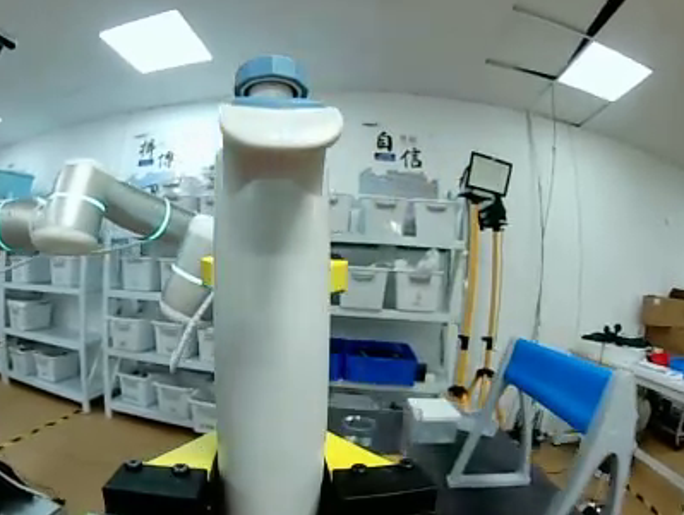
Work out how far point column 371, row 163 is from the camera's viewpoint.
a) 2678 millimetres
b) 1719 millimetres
a
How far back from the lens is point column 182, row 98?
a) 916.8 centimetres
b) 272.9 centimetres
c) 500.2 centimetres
b
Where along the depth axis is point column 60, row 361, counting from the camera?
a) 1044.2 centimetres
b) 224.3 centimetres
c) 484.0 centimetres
b
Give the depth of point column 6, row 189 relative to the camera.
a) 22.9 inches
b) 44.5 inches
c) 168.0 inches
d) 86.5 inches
d
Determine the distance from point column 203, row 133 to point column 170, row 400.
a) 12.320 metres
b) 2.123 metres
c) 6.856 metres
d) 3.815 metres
b
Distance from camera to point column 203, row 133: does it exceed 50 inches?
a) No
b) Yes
b
